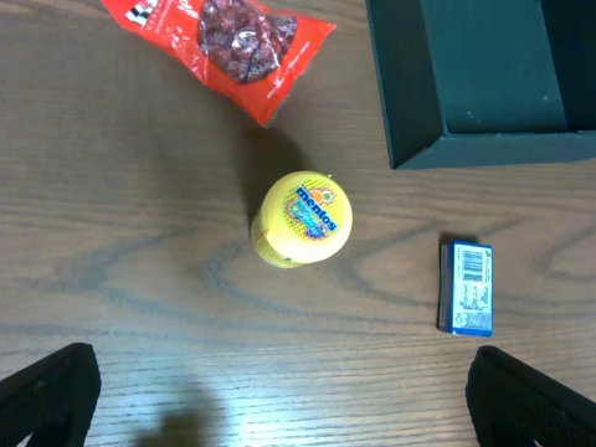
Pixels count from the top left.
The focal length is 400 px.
- Looking from the camera, how much further away is point (473, 25) than point (450, 157) in inches?
= 2.7
- Can you tell how far point (149, 47) is from the camera in inches?
= 13.1
- the depth at point (404, 102) in inches?
= 13.3
- What's the distance from my viewpoint to point (412, 410) in inches?
= 13.0
